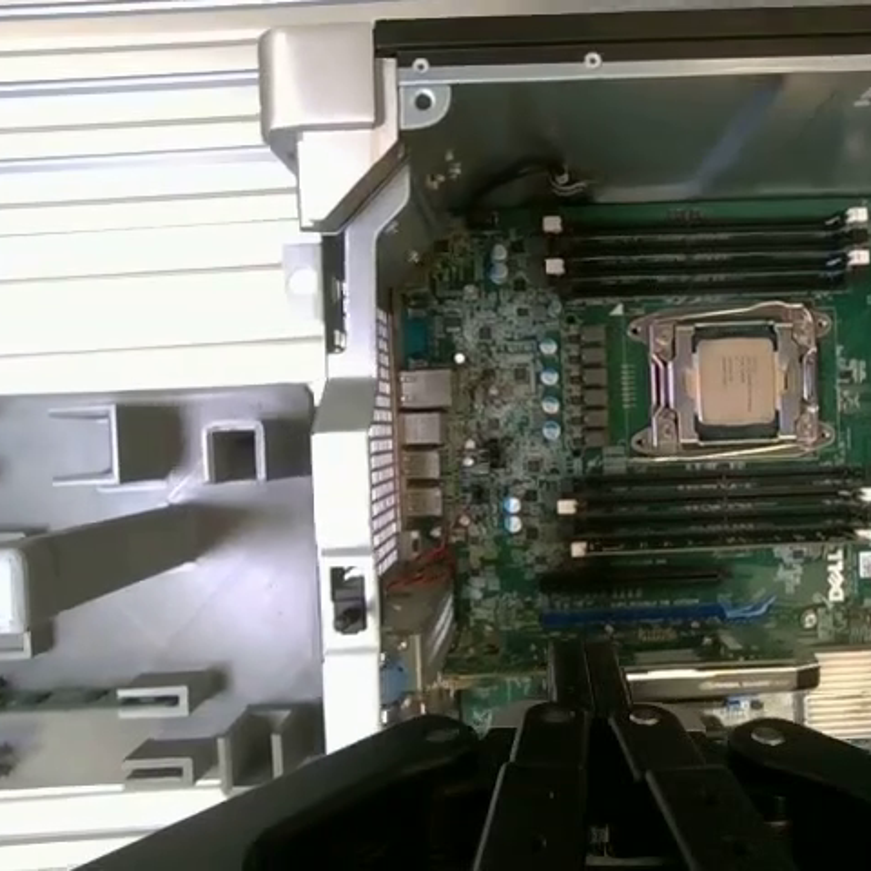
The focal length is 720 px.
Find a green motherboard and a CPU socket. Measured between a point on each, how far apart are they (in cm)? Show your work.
Green motherboard: at (719, 452), depth ≈ 35.4 cm
CPU socket: at (735, 371), depth ≈ 35.0 cm
Offset across the image ≈ 4.1 cm
Depth offset = 35.4 - 35.0 = 0.4 cm
Total distance = √(offset across the image² + depth offset²) = √(4.1² + 0.4²) = 4.1 cm
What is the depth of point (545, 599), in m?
0.360
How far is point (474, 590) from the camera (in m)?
0.361
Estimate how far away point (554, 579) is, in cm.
35.8
